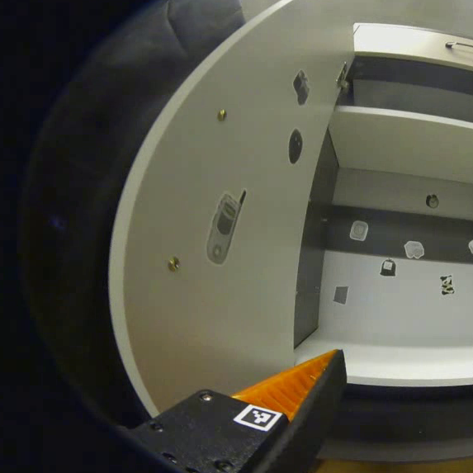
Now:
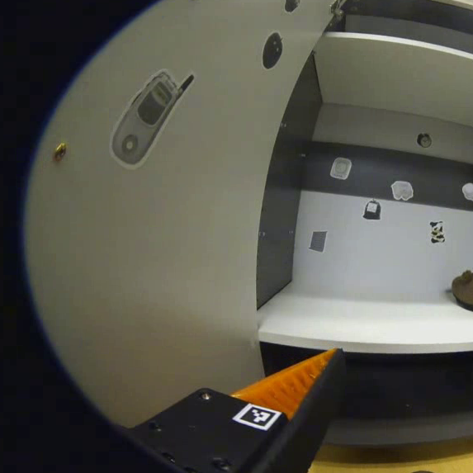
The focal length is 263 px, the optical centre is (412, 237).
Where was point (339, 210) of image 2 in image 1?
[359, 268]
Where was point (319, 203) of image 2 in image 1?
[340, 262]
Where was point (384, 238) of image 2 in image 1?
[399, 292]
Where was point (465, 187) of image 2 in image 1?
[471, 243]
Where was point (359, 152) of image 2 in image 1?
[374, 215]
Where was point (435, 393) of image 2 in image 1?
[447, 426]
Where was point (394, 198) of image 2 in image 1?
[407, 257]
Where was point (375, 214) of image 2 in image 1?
[390, 271]
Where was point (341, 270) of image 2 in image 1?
[362, 320]
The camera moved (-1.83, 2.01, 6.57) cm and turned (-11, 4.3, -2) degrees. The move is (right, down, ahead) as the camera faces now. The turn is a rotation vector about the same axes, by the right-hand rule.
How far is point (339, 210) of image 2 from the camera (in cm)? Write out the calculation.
Same point in image 1: (359, 268)
Lens distortion: small
Corrected for the turn = (359, 268) rotated by (11, -4.3, 2) degrees = (338, 215)
Shift in y = 215 - 210 = 5 px, too small to triangulate
Depth ≈ 50.8 cm
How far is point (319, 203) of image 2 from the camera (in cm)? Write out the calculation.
Same point in image 1: (340, 262)
Lens distortion: too large to triangulate
Depth ≈ 49.7 cm
